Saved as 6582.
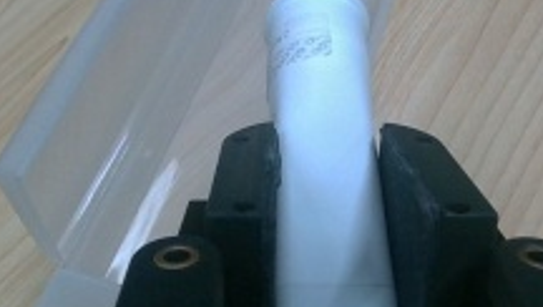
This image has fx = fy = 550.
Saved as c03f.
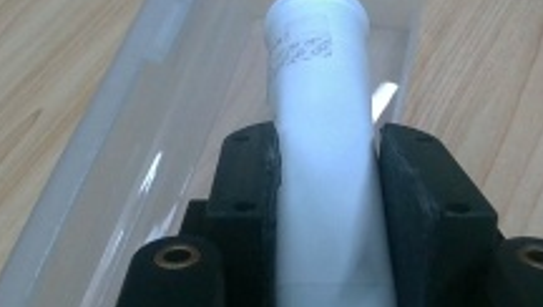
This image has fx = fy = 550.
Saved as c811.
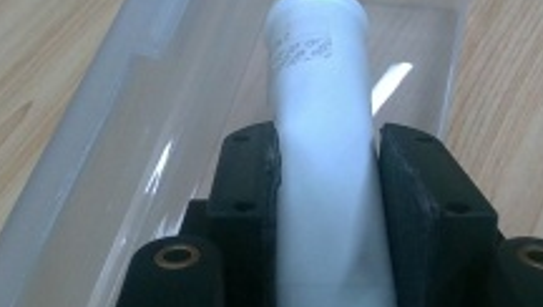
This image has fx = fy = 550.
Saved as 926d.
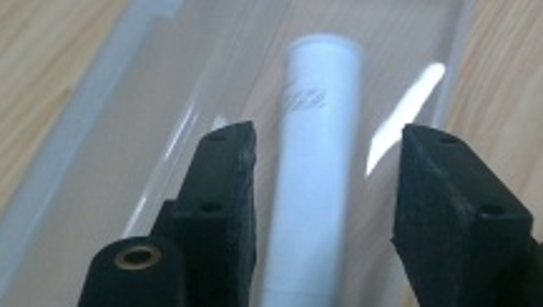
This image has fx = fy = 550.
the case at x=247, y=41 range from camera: 20.3 cm
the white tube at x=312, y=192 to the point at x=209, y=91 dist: 7.0 cm
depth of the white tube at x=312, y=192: 13.9 cm
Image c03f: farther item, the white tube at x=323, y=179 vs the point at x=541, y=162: The point at x=541, y=162
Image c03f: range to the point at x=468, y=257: 7.5 cm
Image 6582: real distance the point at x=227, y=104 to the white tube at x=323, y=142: 11.9 cm
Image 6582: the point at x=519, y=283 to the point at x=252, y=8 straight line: 20.2 cm
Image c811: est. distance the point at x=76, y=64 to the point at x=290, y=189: 14.1 cm
